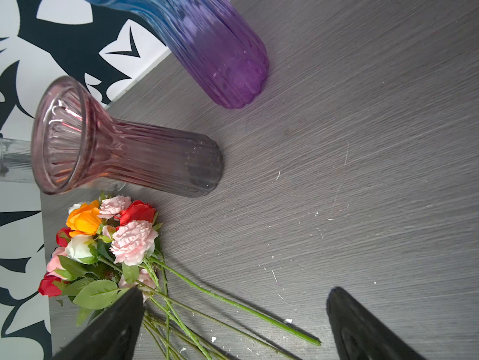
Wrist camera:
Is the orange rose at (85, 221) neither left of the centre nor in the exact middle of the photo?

no

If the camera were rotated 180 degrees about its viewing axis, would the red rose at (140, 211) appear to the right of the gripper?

yes

